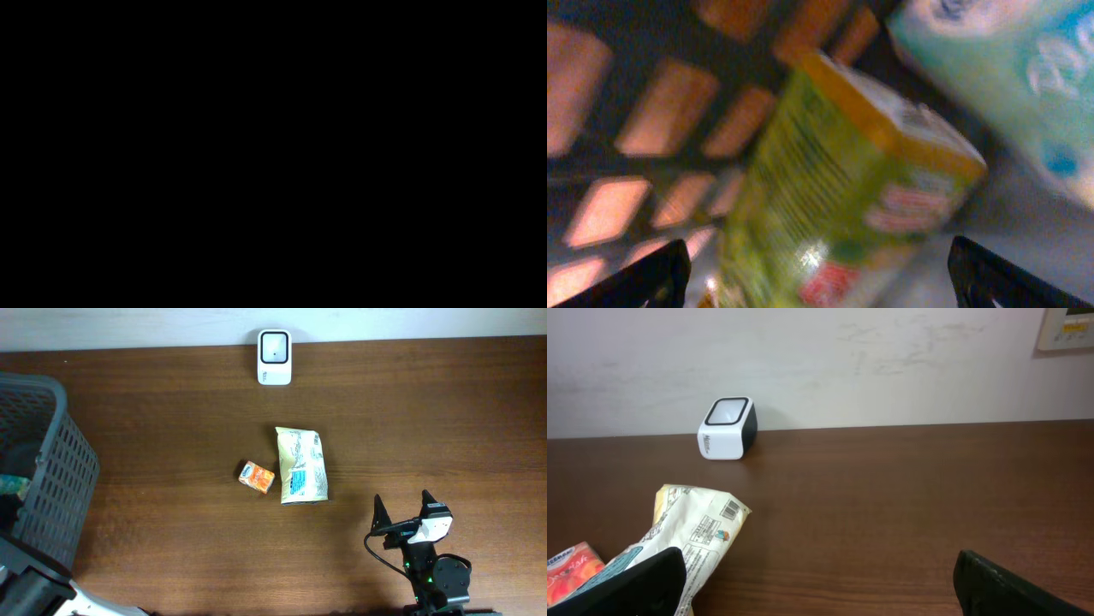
[request] Can you tell how much farther the camera is from point column 695, row 267 than from point column 985, row 292?
[reply] 7.2 cm
[request] Does point column 678, row 262 appear closer to the camera than point column 976, row 206 in this picture? Reply YES or NO.
[reply] YES
[request] At what distance from the camera does point column 667, row 273 appear?
[reply] 8.0 cm
[request] Looking at this photo, what's the depth of point column 695, row 280?
[reply] 15.0 cm
[request] Give me the range from the camera to point column 967, row 249.
[reply] 8.5 cm
[request] Now find how far point column 695, row 267 is from point column 678, row 262.
[reply] 6.8 cm
